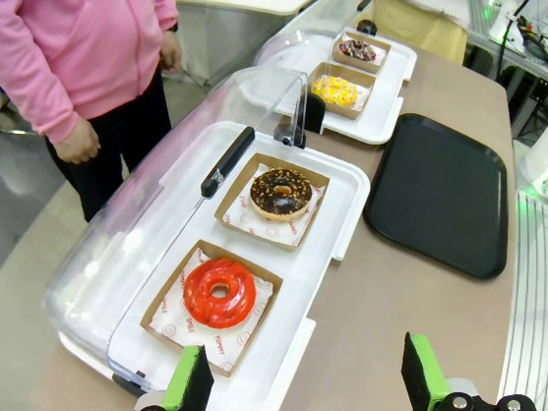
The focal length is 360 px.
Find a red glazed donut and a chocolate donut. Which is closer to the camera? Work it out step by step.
Red glazed donut: at (215, 312), depth ≈ 41.9 cm
Chocolate donut: at (281, 191), depth ≈ 53.4 cm
Depths: 41.9 < 53.4
Closer: red glazed donut
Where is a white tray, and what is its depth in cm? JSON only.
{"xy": [246, 398], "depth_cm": 39.7}
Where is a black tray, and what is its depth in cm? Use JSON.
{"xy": [439, 197], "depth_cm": 59.3}
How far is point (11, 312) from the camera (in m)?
1.301
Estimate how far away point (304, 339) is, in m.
0.421
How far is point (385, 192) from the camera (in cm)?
58.6
